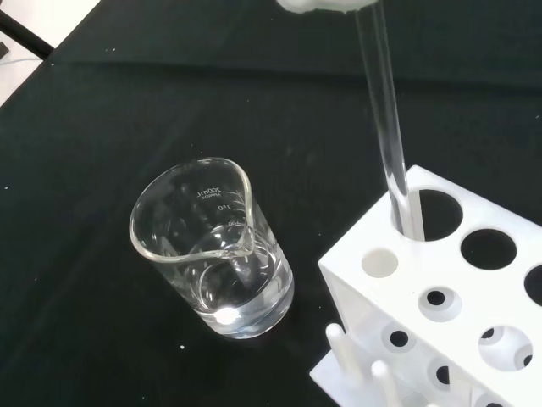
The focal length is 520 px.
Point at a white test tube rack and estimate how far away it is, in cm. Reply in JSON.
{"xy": [381, 273], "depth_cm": 23.2}
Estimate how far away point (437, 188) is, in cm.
24.3
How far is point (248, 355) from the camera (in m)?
0.318
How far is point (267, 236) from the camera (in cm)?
28.5
